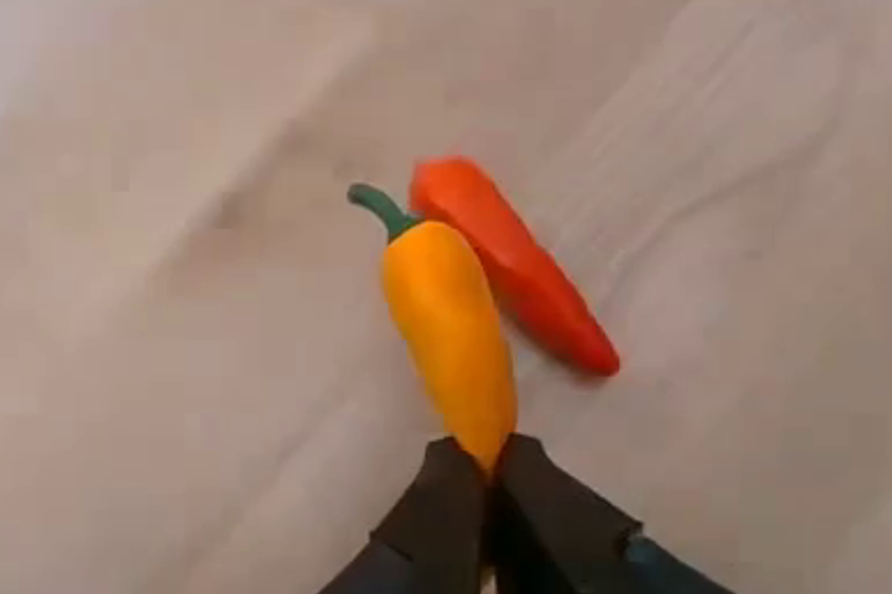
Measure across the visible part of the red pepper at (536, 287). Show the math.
Physical span ~ 5.1 cm
Opposite edges: (423, 164), (616, 373)
Apparent span = sqrt((616 - 423)**2 + (373 - 164)**2) = 284 px
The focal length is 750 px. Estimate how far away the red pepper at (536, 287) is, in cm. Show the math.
Depth = focal length * physical span / apparent span = 750 * 5.1 / 284 = 13.5 cm
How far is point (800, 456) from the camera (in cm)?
13.4
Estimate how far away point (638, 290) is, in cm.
13.9
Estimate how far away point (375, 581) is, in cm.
6.6
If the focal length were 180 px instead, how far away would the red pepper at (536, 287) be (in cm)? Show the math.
Depth = focal length * physical span / apparent span = 180 * 5.1 / 284 = 3.2 cm
